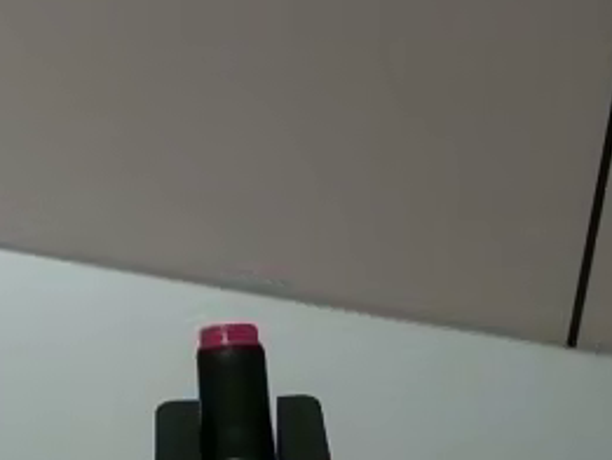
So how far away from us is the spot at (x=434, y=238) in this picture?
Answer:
Maybe 45.3 centimeters.
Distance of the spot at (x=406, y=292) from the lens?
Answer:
Roughly 47.4 centimeters from the viewpoint.
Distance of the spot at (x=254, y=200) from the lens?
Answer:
It's roughly 46.9 centimeters from the lens.
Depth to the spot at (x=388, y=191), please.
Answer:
About 44.5 centimeters.
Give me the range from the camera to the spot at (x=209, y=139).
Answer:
I'd estimate 45.6 centimeters.
